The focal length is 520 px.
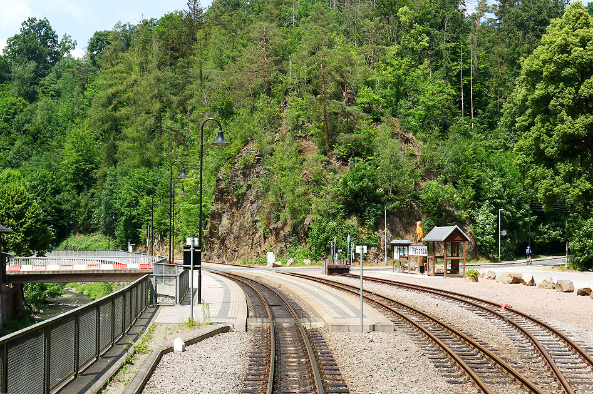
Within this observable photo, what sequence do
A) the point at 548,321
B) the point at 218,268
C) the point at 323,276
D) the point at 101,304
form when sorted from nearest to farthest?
1. the point at 101,304
2. the point at 548,321
3. the point at 323,276
4. the point at 218,268

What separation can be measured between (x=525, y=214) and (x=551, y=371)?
64.1m

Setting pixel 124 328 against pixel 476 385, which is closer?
pixel 476 385

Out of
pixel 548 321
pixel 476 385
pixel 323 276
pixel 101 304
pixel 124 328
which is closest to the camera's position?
pixel 476 385

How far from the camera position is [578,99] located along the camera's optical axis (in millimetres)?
43625

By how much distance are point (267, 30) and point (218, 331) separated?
67.3 m

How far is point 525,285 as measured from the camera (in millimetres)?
32438

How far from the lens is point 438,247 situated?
59562 mm

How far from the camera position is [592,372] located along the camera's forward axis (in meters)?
11.3

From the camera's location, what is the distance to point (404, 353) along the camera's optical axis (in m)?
13.1

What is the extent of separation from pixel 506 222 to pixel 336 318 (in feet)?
185

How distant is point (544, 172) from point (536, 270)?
8668mm

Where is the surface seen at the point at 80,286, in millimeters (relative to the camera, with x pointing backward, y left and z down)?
(-64062, 26636, 11079)

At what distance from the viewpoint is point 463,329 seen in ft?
53.4

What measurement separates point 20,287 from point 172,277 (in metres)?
31.2

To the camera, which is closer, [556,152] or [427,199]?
[556,152]

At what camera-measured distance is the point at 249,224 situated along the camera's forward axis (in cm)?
6838

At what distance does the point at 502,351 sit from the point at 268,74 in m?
68.4

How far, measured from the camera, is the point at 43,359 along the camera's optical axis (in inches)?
333

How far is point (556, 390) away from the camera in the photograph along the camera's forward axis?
10.0 meters

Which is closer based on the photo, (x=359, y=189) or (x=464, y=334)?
(x=464, y=334)

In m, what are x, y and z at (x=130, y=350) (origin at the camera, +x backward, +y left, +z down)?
(-12.81, 4.09, 3.79)

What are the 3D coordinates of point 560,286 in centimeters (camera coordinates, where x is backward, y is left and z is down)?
(-2872, -1457, 497)
